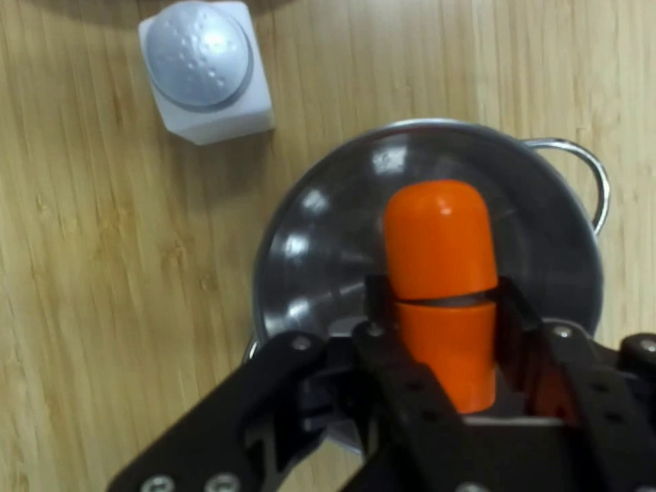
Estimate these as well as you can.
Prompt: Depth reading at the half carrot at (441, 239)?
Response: Around 143 mm.

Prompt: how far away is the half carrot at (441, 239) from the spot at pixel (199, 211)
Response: Around 118 mm.

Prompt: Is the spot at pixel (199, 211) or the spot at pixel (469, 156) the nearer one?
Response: The spot at pixel (469, 156).

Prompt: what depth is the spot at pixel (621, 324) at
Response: Around 227 mm.

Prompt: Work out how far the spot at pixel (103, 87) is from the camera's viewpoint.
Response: Around 213 mm.

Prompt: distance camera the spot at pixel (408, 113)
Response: Around 214 mm.

